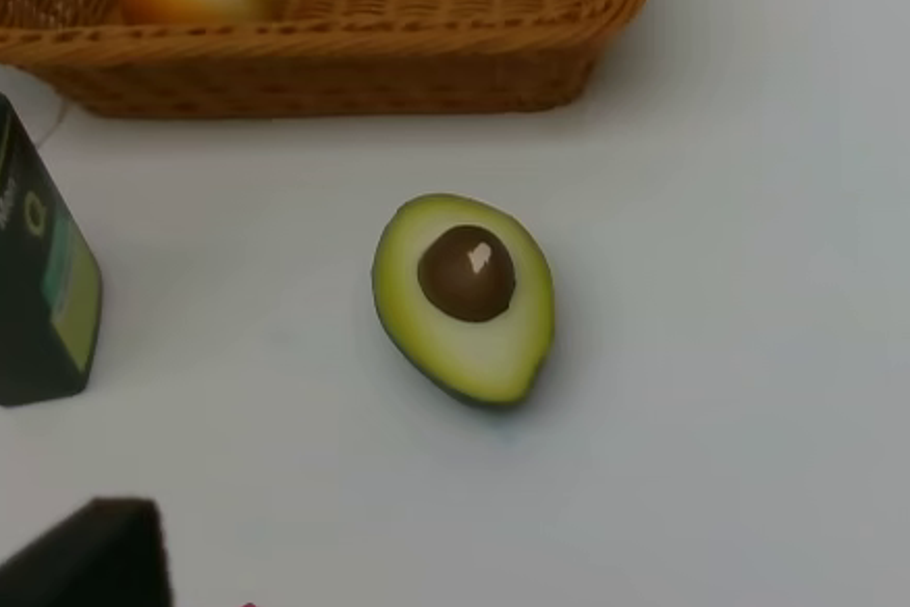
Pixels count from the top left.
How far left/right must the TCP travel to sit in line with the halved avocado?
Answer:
Left: 5.1 cm.
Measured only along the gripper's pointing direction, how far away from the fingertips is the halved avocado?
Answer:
Roughly 30.0 cm.
